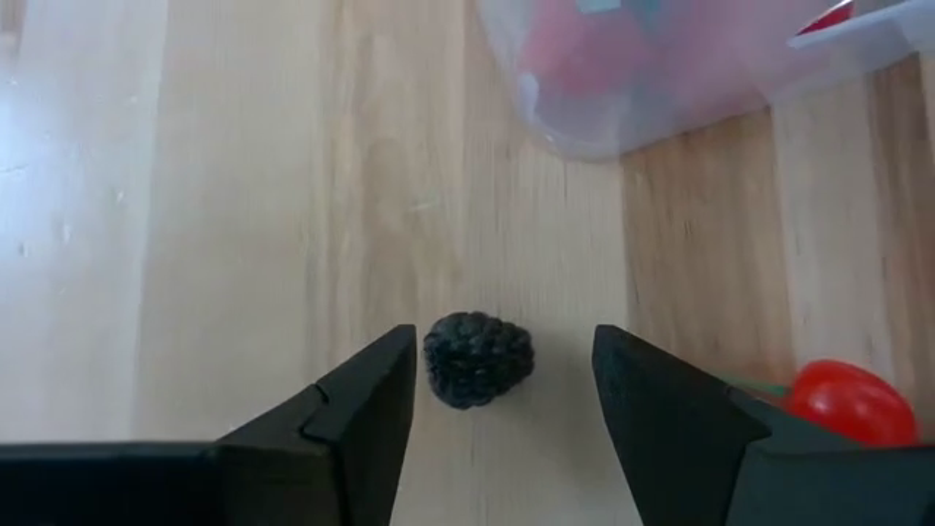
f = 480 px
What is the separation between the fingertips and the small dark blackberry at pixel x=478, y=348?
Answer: 0.9 centimeters away.
